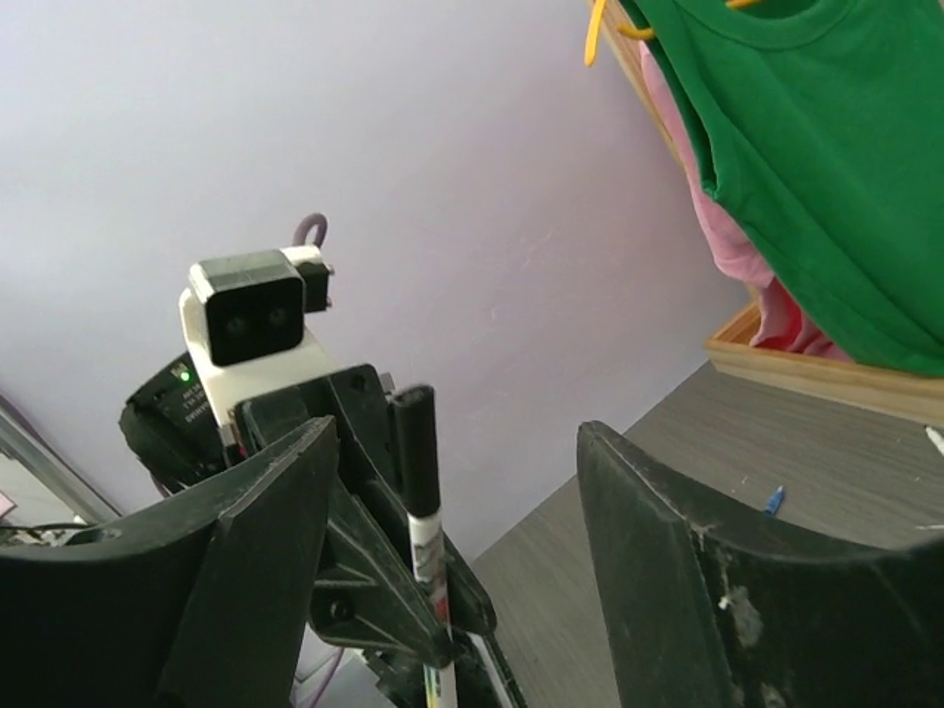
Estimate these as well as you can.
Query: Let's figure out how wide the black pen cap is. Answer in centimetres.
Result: Around 1.3 centimeters.
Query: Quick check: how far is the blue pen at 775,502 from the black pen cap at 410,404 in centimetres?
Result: Around 55.1 centimeters.
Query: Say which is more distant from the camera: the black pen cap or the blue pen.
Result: The blue pen.
